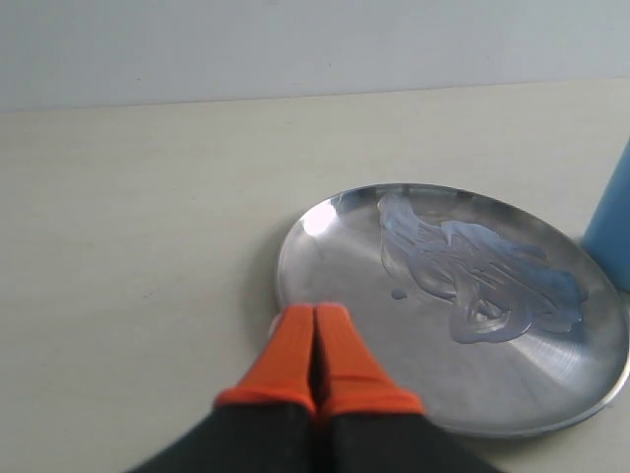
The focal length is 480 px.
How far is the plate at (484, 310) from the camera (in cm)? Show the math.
True span ≈ 25.2 cm
Edges: (328, 199), (602, 407)
Apparent span = sqrt((602 - 328)^2 + (407 - 199)^2) = 344 px
Depth = focal length * true span / apparent span = 480 * 25.2 / 344 = 35.2 cm
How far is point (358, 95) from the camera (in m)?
0.698
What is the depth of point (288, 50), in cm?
64.3
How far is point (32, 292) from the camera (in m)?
0.355
